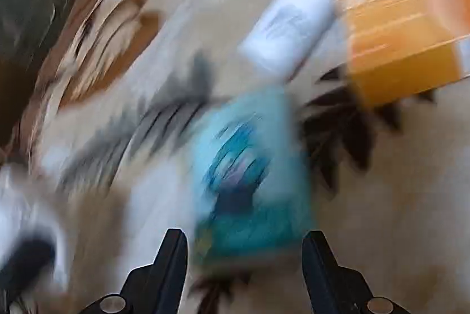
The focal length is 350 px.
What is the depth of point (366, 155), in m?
0.136
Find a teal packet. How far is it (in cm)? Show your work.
Pixel: (249, 170)
Edge pixels: (192, 184), (307, 173)
Apparent size = sqrt((307 - 192)^2 + (184 - 173)^2) = 116 px
Real size ≈ 5.0 cm
Depth = focal length * real size / apparent size = 350 * 5.0 / 116 = 15.1 cm
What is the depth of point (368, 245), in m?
0.122
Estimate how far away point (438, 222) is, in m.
0.109
